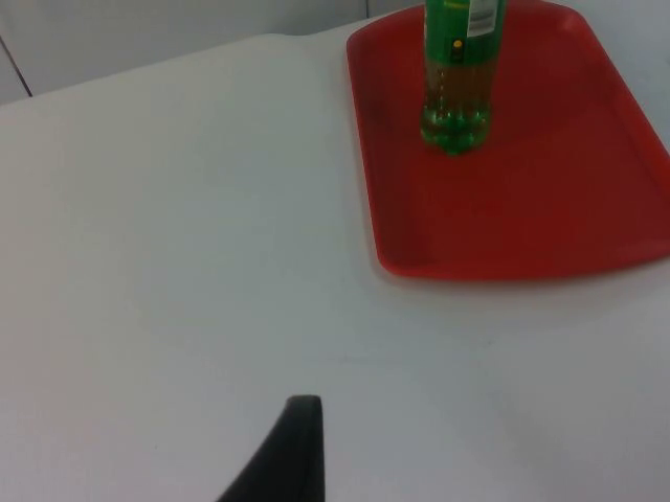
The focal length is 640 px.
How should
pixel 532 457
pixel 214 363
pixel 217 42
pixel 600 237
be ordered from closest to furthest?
pixel 532 457 < pixel 214 363 < pixel 600 237 < pixel 217 42

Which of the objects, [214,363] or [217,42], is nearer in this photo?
[214,363]

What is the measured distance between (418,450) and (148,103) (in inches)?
18.06

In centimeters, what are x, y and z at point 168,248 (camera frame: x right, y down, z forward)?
(-14.2, -1.2, 53.5)

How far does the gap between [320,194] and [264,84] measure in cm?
18.1

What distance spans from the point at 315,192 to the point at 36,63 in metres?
0.343

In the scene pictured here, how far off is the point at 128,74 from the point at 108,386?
39.1 centimetres

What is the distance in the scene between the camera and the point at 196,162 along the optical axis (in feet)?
1.980

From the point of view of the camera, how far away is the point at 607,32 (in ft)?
2.288

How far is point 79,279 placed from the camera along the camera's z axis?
0.520 metres

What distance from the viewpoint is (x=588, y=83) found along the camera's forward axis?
636 mm

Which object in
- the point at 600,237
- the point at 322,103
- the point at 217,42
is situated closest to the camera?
the point at 600,237

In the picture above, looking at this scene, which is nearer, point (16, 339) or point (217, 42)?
point (16, 339)

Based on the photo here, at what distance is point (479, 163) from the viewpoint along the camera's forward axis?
573mm

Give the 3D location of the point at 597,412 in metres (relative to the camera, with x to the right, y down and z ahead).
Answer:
(0.166, 0.097, 0.418)

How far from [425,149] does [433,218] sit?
0.088 meters

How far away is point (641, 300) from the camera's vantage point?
1.550 ft

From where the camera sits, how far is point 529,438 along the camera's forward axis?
16.10 inches

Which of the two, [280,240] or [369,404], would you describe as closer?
[369,404]

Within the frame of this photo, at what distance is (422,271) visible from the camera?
48.2cm

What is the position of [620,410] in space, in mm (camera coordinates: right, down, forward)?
(181, 96, 418)

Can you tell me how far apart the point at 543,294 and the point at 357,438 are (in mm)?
179

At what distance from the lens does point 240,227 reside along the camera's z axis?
0.545m
